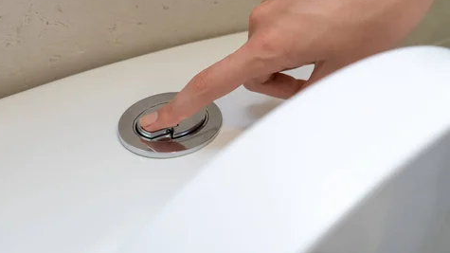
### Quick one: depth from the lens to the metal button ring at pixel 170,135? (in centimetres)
53.7 centimetres

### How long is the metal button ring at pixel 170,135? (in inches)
2.7 inches

